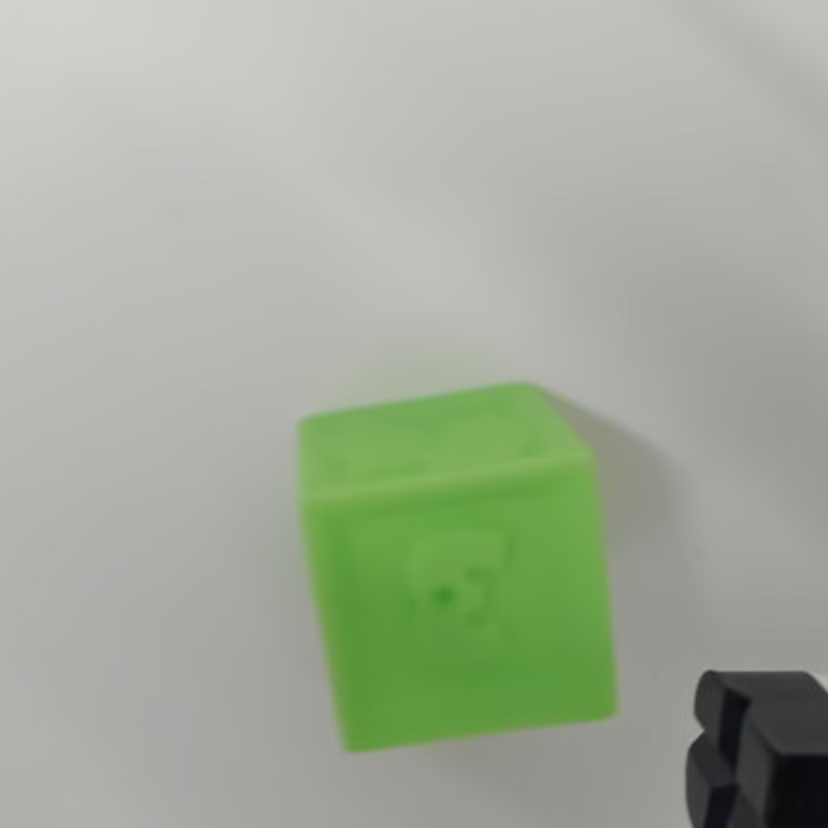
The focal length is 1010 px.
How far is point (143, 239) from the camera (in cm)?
21.9
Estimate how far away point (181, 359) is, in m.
0.23
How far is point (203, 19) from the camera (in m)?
0.21
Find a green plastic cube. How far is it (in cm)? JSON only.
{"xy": [452, 512], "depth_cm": 18.1}
